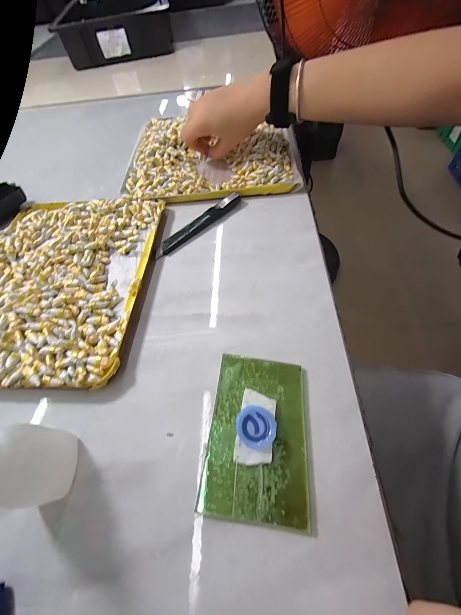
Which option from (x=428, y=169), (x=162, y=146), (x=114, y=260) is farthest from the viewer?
(x=428, y=169)

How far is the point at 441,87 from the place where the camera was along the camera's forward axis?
0.813ft

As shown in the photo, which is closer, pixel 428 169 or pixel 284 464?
pixel 284 464

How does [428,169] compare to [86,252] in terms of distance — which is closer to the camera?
[86,252]

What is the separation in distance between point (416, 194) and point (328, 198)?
1.639 ft

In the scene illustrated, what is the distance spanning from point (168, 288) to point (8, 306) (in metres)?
0.148

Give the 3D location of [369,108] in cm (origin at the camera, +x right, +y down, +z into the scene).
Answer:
(14.7, -21.2, 28.3)

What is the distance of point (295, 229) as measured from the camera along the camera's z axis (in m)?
0.310

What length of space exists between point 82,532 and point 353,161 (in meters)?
1.833

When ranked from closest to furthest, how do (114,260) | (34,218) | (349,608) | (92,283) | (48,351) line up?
(349,608)
(48,351)
(92,283)
(114,260)
(34,218)

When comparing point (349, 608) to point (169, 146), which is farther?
point (169, 146)

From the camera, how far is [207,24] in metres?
0.871

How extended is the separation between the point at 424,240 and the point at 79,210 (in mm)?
1632

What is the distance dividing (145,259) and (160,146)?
0.205 metres

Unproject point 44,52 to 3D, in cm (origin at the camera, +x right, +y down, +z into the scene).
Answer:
(-59.5, -81.3, 80.9)

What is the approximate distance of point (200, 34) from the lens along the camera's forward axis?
86.3 cm

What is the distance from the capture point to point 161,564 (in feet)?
0.528

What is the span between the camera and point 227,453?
18.8 cm

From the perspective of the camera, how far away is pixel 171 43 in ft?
2.386

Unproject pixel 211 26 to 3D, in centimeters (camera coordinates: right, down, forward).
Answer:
(-6.5, -96.5, 88.4)

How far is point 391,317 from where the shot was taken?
1127 millimetres

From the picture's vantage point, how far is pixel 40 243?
322 mm
